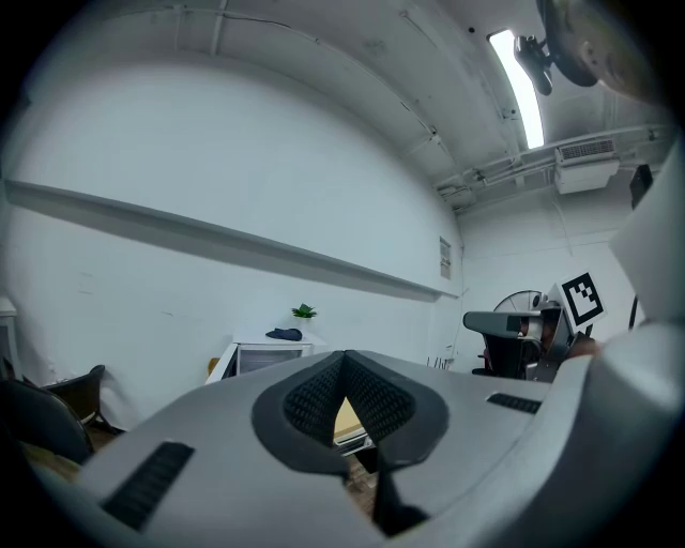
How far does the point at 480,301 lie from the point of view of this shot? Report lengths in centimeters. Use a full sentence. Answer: The estimated depth of the point at 480,301 from the camera is 211.8 centimeters.
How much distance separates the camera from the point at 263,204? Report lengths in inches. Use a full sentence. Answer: The z-distance from the camera to the point at 263,204 is 31.4 inches.
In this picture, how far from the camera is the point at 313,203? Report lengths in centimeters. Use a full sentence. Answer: The point at 313,203 lies at roughly 96.4 centimeters from the camera.
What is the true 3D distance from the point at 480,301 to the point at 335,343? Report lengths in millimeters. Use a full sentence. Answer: The vector from the point at 480,301 to the point at 335,343 has a length of 2468 millimeters.
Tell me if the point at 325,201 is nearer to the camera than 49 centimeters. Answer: No
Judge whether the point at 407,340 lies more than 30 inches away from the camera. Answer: Yes
